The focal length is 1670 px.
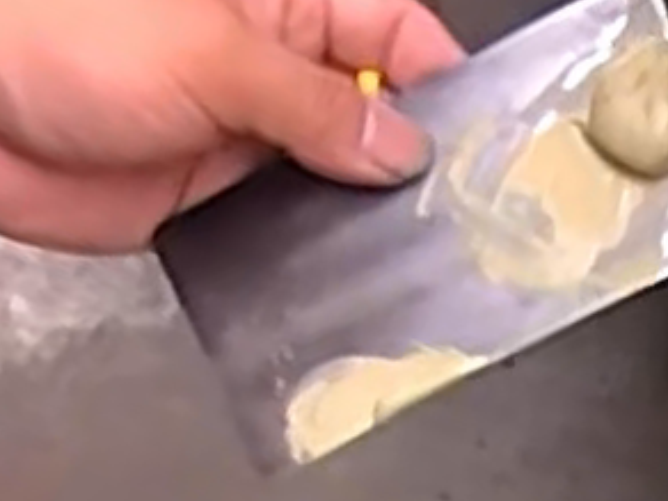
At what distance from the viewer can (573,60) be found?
16.11 inches

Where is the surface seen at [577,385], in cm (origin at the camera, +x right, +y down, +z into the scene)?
(12.1, 6.7, 82.3)

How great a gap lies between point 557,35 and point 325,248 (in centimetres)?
7.8

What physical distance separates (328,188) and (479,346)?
55 millimetres

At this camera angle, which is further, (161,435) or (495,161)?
(161,435)

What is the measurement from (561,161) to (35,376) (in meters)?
0.529

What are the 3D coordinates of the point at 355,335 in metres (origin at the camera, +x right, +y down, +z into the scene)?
(0.005, 0.020, 0.397)

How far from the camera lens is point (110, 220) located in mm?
411

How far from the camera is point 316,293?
40.4 cm

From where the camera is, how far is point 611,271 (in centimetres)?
38.8

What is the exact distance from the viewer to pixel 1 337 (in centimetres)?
91.7

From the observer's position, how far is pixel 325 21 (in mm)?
411

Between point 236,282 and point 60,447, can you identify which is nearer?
point 236,282

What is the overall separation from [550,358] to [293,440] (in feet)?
1.495

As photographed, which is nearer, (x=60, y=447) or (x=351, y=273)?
(x=351, y=273)

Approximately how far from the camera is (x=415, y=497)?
791 mm

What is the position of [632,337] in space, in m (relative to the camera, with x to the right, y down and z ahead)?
(0.151, 0.044, 0.840)

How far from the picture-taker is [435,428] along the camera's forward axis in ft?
2.685

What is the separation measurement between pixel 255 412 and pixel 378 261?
4.6cm

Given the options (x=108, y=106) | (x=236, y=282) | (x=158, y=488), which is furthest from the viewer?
(x=158, y=488)

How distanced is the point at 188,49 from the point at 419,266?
75 mm

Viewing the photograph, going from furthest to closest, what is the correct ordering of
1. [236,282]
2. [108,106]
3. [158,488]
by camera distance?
[158,488]
[236,282]
[108,106]

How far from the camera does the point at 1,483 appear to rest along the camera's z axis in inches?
32.79
